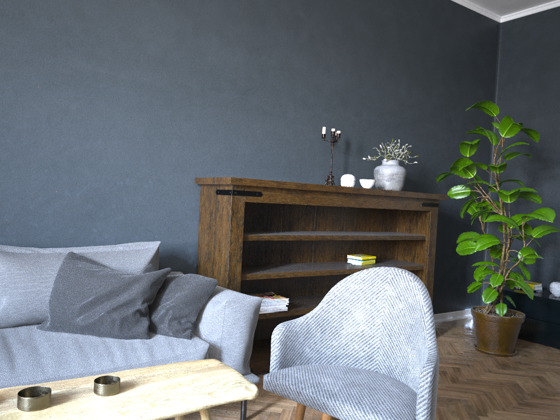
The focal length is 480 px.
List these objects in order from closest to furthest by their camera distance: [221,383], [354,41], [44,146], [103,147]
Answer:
[221,383], [44,146], [103,147], [354,41]

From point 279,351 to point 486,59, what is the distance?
408 cm

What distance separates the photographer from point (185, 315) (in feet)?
7.29

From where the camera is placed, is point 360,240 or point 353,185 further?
point 360,240

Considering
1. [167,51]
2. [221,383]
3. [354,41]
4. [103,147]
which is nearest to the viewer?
[221,383]

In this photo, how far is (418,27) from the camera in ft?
13.6

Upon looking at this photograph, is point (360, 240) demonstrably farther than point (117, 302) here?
Yes

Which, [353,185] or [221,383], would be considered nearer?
[221,383]

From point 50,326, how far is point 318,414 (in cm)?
133

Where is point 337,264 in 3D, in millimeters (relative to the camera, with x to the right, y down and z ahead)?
(418, 342, 3510)

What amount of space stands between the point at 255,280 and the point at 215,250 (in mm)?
529

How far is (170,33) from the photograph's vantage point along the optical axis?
2894 mm

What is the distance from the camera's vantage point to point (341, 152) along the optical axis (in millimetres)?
3730

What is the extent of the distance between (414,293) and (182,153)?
5.74 feet

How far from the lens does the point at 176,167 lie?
117 inches

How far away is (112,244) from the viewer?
2.77 metres

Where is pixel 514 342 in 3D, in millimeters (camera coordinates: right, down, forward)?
(1732, 917, 3576)

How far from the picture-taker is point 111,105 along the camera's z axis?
2.72m

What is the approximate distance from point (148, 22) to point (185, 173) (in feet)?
2.94

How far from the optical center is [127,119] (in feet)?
9.11

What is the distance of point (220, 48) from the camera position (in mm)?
3089

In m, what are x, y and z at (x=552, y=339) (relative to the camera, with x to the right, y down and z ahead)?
(2.17, 0.97, 3.86)

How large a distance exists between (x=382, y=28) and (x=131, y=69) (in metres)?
2.13
